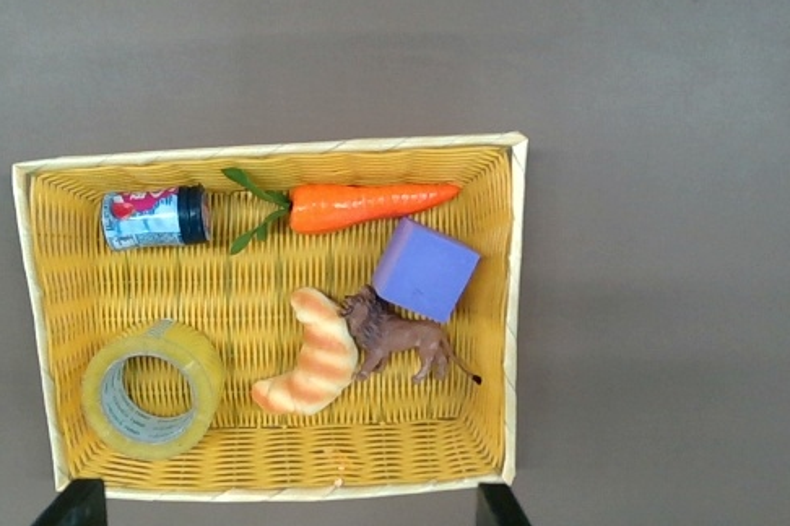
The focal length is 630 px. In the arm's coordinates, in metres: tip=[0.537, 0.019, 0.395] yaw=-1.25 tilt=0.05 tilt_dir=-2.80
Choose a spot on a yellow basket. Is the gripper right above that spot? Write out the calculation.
Yellow basket: pixel (394, 435)
Spot straight below the gripper: (321, 263)
Gap right in the picture ≈ 0.062 m
Gap up in the picture ≈ -0.156 m
Picture right, in the arm's axes = (cos(yaw), sin(yaw)) = (cos(-1.25), sin(-1.25)) = (0.315, -0.949)
Picture up, in the arm's axes = (-sin(yaw), cos(yaw)) = (0.949, 0.315)
Move = gap right * picture right + gap up * picture up = 0.062 * (0.315, -0.949) + (-0.156) * (0.949, 0.315) = (-0.129, -0.108) m
Target = tip + move = (0.537, 0.019) + (-0.129, -0.108) = (0.408, -0.089) m
Length of the move = sqrt((-0.129)^2 + (-0.108)^2) = 0.168 m
Lined up (within 0.02 m)? 0.168 >= 0.02, so no
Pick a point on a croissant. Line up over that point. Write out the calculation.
Croissant: pixel (329, 354)
Spot straight below the gripper: (321, 263)
Gap right in the picture ≈ 0.006 m
Gap up in the picture ≈ -0.074 m
Picture right, in the arm's axes = (cos(yaw), sin(yaw)) = (cos(-1.25), sin(-1.25)) = (0.315, -0.949)
Picture up, in the arm's axes = (-sin(yaw), cos(yaw)) = (0.949, 0.315)
Move = gap right * picture right + gap up * picture up = 0.006 * (0.315, -0.949) + (-0.074) * (0.949, 0.315) = (-0.068, -0.029) m
Target = tip + move = (0.537, 0.019) + (-0.068, -0.029) = (0.469, -0.010) m
Length of the move = sqrt((-0.068)^2 + (-0.029)^2) = 0.074 m
Lined up to begin with (within 0.02 m)? 0.074 >= 0.02, so no
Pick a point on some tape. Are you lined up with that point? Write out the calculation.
Tape: pixel (142, 435)
Spot straight below the gripper: (321, 263)
Gap right in the picture ≈ -0.156 m
Gap up in the picture ≈ -0.142 m
Picture right, in the arm's axes = (cos(yaw), sin(yaw)) = (cos(-1.25), sin(-1.25)) = (0.315, -0.949)
Picture up, in the arm's axes = (-sin(yaw), cos(yaw)) = (0.949, 0.315)
Move = gap right * picture right + gap up * picture up = -0.156 * (0.315, -0.949) + (-0.142) * (0.949, 0.315) = (-0.184, 0.103) m
Target = tip + move = (0.537, 0.019) + (-0.184, 0.103) = (0.353, 0.122) m
Length of the move = sqrt((-0.184)^2 + 0.103^2) = 0.211 m
Lined up (within 0.02 m)? 0.211 >= 0.02, so no
